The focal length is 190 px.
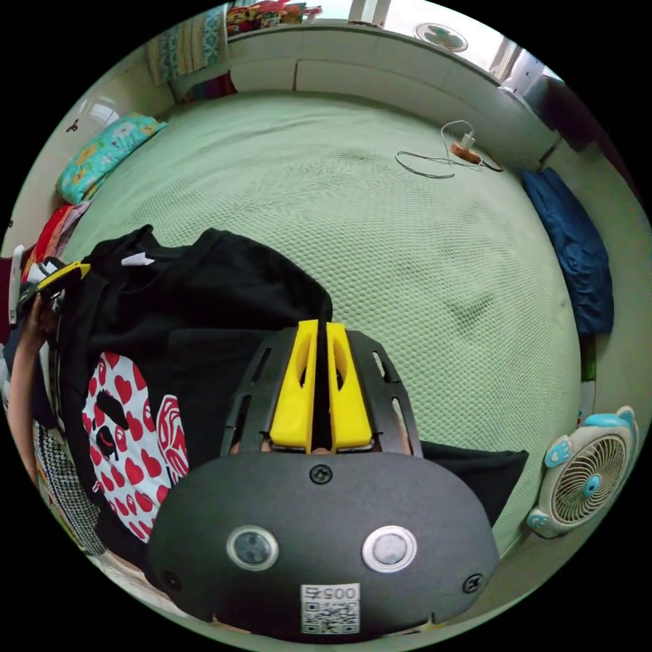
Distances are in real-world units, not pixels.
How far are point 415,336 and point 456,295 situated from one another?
0.084m

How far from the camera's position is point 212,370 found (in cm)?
14.1

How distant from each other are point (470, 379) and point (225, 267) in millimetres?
276

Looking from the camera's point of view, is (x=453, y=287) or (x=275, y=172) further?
(x=275, y=172)

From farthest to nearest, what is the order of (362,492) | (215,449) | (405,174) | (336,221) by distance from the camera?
(405,174) → (336,221) → (215,449) → (362,492)

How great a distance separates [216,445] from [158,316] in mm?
140

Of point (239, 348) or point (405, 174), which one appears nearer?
point (239, 348)

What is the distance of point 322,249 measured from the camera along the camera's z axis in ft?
0.625

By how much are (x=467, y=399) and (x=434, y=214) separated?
0.261 m

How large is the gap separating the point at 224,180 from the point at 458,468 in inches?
18.77

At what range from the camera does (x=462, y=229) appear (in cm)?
23.3

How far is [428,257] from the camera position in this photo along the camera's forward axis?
205 millimetres

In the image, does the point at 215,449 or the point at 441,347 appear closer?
the point at 215,449

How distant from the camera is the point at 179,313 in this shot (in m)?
0.150

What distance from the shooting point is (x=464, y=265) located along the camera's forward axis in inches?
8.28

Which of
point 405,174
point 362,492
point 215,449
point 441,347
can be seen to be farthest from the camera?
point 405,174

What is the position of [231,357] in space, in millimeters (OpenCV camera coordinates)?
(-82, 25, 146)

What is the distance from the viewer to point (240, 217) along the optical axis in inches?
7.65

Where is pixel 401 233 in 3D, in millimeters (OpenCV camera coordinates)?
(92, -118, 210)

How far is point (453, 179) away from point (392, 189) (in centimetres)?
20.1

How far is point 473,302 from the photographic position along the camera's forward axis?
0.638 feet

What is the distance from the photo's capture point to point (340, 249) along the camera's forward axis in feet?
0.632

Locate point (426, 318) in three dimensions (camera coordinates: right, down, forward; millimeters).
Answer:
(101, -11, 181)
